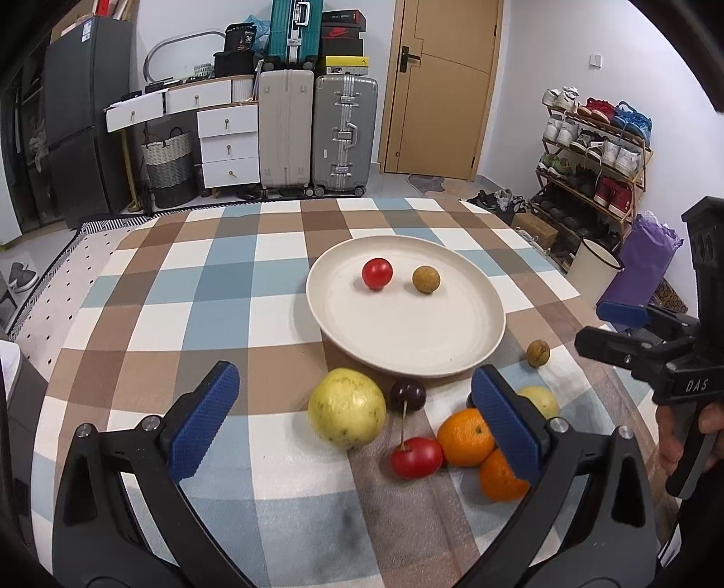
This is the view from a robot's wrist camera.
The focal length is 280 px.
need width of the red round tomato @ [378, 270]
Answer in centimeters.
Approx. 3 centimeters
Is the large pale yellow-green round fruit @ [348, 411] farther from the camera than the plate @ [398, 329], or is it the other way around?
The plate
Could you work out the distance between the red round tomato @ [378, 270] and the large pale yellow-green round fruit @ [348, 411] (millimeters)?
Approx. 161 millimeters
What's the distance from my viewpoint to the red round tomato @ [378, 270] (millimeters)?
Approx. 279 millimeters
